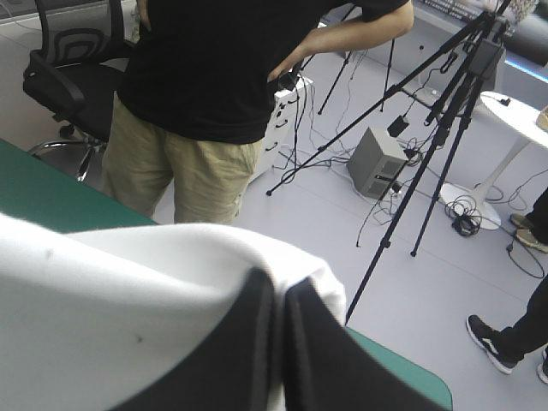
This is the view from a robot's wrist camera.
Taking depth into account, point (x=218, y=169) and point (x=57, y=106) are 0.84 metres apart.
From the look of it, point (x=218, y=169) is 1.10 metres from the camera.
From the look of it, point (x=466, y=95) is 1.69 metres from the camera.
